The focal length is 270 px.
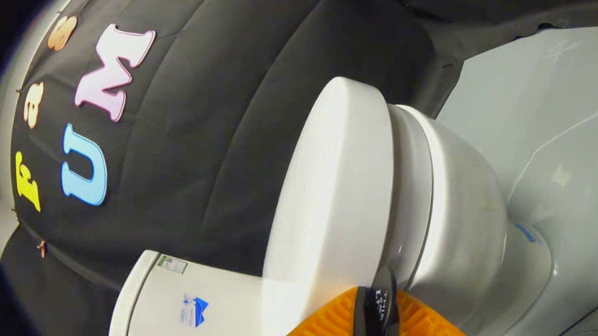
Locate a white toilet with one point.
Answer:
(454,222)

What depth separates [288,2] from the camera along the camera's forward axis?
2.027ft

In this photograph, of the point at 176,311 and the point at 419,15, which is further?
the point at 419,15

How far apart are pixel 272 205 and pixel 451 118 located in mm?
572

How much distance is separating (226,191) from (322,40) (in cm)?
55.5

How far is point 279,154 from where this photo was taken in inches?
29.43

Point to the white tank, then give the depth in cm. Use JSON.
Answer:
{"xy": [185, 320], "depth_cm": 31.7}

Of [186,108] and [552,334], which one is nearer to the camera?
[552,334]

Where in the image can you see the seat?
(409, 198)

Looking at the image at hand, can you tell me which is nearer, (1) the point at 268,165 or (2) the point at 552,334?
(2) the point at 552,334

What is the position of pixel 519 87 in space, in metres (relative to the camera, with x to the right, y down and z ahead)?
(0.410, -0.198, 0.367)

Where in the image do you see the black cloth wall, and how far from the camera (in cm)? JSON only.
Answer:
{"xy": [238, 92], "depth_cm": 69.3}

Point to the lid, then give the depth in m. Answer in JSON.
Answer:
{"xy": [331, 206], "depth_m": 0.124}

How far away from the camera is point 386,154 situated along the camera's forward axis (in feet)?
0.433

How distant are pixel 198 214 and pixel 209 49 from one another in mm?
550

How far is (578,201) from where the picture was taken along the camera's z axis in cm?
18.7

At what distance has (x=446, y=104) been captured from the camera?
2.059 feet

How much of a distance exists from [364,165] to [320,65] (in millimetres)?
634

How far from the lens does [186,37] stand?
641mm

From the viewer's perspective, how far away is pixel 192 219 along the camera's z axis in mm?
797

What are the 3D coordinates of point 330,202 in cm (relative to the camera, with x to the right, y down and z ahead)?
(1.5, 1.9, 12.5)

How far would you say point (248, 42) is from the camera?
0.652 m
